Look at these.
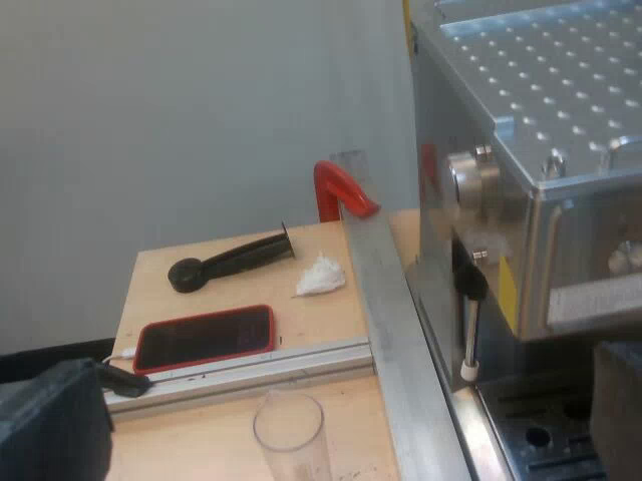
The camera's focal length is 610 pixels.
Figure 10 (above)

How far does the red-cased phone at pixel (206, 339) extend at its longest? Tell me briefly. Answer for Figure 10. About 6.0 inches, I think.
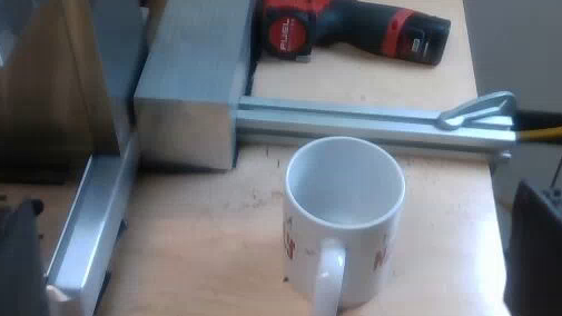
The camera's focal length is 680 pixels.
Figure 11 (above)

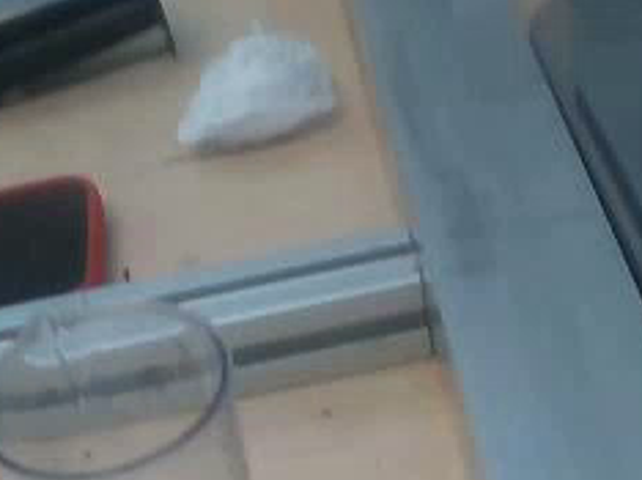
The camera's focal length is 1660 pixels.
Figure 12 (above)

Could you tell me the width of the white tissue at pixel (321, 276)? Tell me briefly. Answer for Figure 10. 2.0 inches wide.
